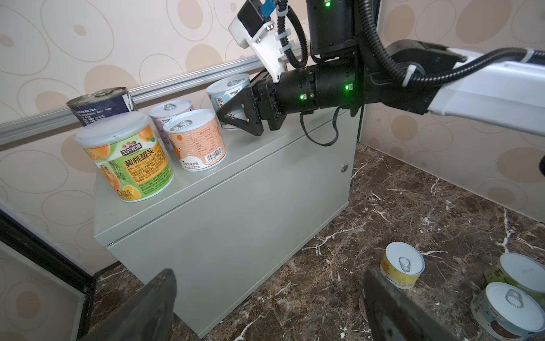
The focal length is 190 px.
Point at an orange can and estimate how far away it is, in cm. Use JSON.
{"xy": [192, 129], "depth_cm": 25.3}
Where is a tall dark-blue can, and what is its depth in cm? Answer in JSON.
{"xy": [105, 103], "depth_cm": 25.5}
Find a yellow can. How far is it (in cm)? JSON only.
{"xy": [402, 264], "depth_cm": 42.4}
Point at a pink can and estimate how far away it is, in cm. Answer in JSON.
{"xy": [176, 107], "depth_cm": 34.7}
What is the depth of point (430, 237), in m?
0.521
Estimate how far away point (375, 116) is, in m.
0.878
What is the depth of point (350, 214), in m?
0.615
